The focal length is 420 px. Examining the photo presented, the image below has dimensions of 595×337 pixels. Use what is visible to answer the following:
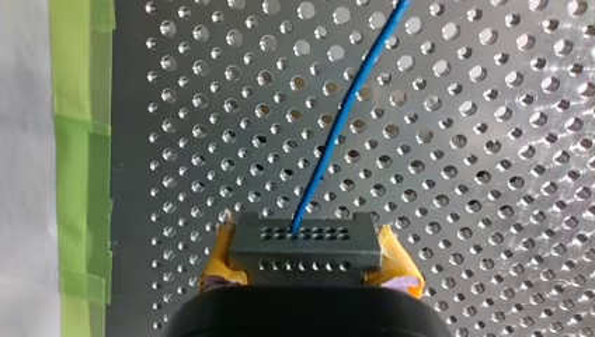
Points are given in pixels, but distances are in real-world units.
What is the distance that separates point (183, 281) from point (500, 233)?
0.746 feet

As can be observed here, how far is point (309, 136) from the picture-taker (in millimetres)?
266

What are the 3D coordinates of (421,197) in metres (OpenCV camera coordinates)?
(0.078, 0.011, 0.271)

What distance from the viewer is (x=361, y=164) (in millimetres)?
267

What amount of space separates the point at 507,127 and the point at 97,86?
0.252 meters

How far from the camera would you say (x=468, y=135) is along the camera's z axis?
25.1cm

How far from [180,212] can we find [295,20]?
0.152 metres

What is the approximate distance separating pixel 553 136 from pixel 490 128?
38 mm

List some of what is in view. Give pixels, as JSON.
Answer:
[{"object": "grey connector", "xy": [305, 243]}, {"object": "blue cable", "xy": [344, 114]}]

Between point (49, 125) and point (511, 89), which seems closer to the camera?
point (511, 89)

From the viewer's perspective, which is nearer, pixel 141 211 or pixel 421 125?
pixel 421 125

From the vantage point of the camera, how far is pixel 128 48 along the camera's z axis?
257mm

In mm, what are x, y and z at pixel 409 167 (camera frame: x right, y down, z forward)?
(69, -8, 265)

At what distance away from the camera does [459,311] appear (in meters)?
0.301

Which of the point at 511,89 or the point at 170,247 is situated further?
the point at 170,247

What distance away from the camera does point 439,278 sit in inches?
11.51

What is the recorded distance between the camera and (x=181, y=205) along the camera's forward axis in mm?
296

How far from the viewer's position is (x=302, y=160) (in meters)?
0.276
